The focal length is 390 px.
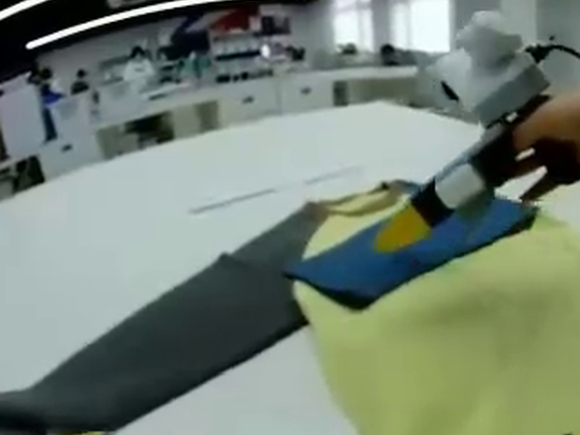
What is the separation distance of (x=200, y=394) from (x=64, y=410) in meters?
0.113

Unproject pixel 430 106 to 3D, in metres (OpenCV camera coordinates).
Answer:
(0.878, -0.745, 2.302)

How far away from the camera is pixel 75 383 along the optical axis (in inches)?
9.86

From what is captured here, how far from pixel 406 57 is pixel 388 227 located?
536.4 centimetres

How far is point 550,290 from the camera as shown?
10.98 inches

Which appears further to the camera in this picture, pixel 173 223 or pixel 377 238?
pixel 173 223

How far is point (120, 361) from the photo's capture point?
272 mm

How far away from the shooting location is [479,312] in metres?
0.268

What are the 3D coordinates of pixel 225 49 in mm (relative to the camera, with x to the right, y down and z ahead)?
(-1134, -2860, 6053)

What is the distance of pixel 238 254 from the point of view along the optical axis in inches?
15.88

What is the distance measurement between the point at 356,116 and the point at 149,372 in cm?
93.9

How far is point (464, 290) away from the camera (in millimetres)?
295

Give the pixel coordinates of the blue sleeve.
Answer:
[403,258]

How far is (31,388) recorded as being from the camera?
0.245 meters

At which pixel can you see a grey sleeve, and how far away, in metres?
[156, 350], 0.280 metres

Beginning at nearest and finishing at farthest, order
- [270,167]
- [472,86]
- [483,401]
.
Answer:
[483,401]
[472,86]
[270,167]

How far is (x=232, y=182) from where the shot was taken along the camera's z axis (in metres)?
0.634

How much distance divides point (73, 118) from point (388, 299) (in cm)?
239.7

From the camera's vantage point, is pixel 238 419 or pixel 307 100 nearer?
pixel 238 419
